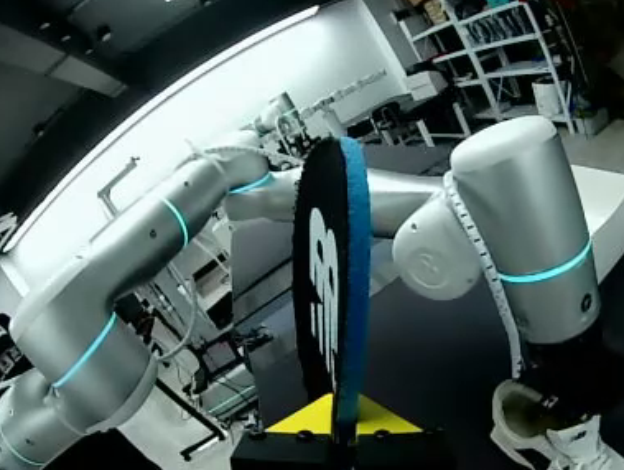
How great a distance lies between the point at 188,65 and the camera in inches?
164.87

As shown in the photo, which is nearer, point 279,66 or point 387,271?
point 387,271

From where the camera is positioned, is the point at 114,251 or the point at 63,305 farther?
the point at 114,251

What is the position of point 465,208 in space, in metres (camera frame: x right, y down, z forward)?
(0.119, -0.022, 0.252)

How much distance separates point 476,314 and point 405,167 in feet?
3.897

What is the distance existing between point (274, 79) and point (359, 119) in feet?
4.558

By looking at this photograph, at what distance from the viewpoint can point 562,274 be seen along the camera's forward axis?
21.8 cm

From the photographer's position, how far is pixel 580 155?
2.250m

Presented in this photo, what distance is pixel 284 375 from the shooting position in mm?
862

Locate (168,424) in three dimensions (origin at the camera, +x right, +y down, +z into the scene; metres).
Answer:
(-1.234, 1.522, 2.385)

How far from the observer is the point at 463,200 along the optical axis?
25.1cm

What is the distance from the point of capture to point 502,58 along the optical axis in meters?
3.442

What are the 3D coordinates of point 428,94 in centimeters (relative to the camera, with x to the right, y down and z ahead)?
(122.0, -154.2, 338.1)

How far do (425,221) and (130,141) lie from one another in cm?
494.5

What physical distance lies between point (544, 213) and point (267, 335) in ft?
3.398

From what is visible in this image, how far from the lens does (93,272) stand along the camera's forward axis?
1.014 feet

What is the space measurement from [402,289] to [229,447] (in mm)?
1643

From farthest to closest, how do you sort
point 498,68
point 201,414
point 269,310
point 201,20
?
point 201,20 > point 498,68 > point 201,414 > point 269,310

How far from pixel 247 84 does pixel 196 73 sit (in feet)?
2.408

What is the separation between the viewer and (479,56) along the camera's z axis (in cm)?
353.7

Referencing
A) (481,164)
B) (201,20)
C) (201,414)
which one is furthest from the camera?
(201,20)

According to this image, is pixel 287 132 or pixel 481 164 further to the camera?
pixel 287 132

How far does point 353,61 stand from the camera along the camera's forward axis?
4577 millimetres
